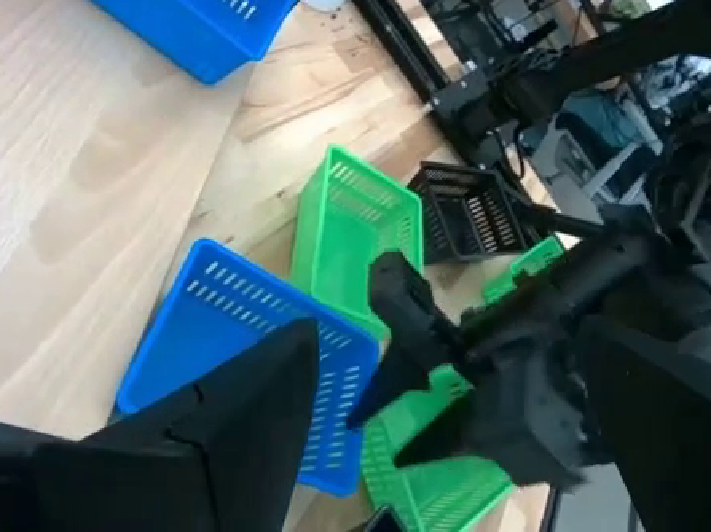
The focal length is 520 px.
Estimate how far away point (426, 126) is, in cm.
70.0
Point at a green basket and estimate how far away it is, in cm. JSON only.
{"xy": [440, 494], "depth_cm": 43.1}
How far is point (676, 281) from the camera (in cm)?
23.8
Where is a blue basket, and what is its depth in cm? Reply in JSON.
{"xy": [217, 32], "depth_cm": 34.9}
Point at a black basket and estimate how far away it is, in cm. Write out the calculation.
Location: (472, 230)
Endpoints: (456, 165), (477, 259)
Size in pixels = √((477 - 456)² + (259 - 165)²) = 96 px
Real size ≈ 11.5 cm
Distance = focal length · real size / size in pixels = 520 · 11.5 / 96 = 62.3 cm
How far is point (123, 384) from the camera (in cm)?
26.4
